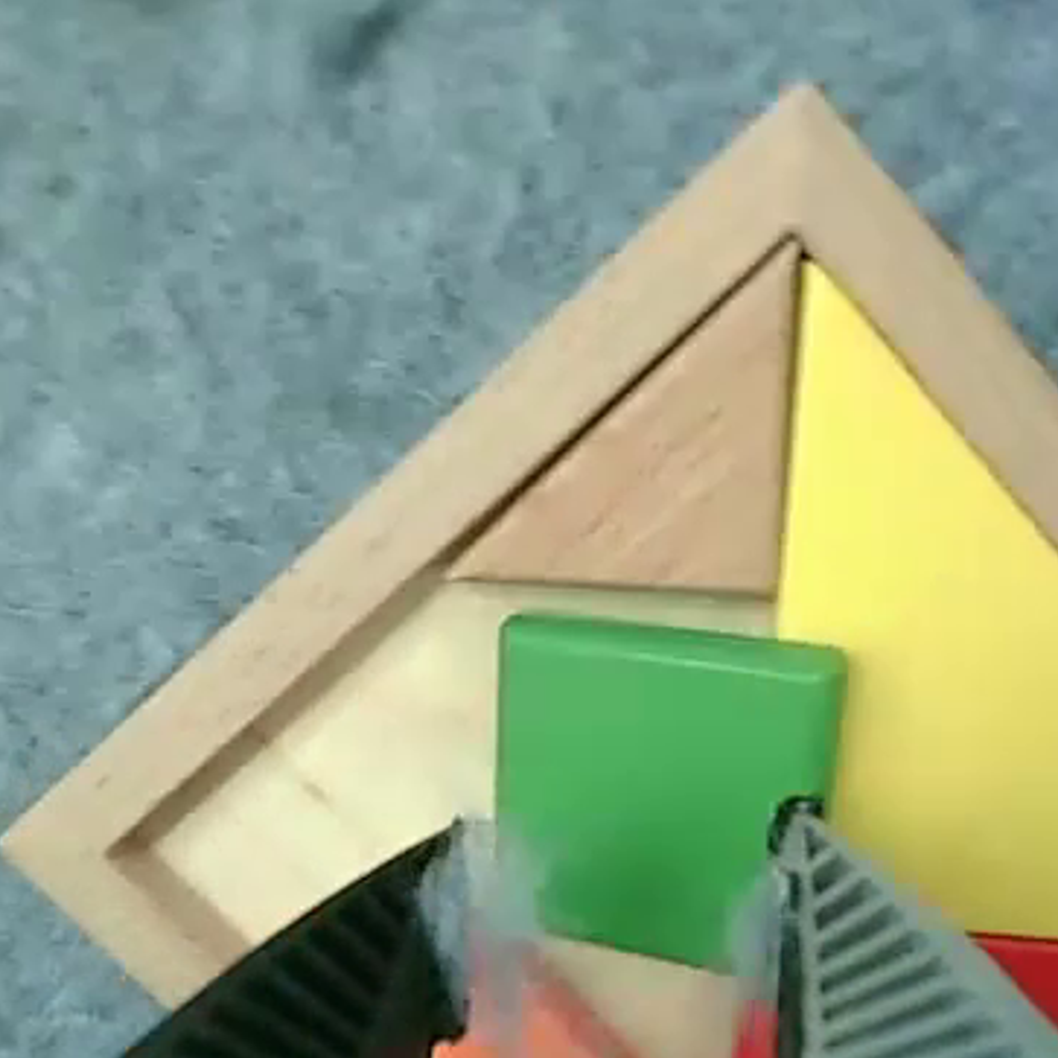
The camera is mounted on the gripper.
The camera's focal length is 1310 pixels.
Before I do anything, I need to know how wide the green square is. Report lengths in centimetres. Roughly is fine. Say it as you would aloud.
three centimetres
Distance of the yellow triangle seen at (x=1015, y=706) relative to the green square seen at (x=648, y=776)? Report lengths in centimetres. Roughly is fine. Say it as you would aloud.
four centimetres
